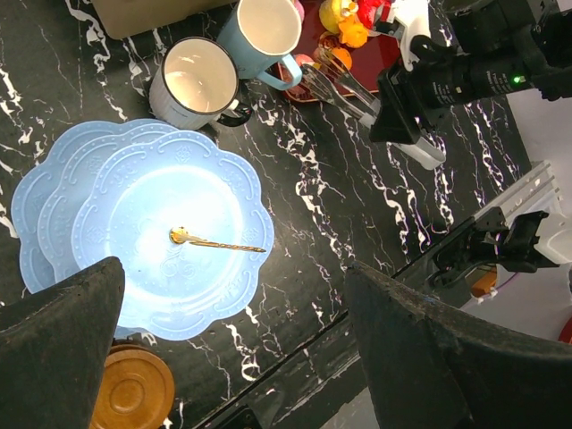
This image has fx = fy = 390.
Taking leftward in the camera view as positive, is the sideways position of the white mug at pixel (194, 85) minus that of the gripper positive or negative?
positive

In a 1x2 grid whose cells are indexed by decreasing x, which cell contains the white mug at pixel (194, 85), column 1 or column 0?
column 1

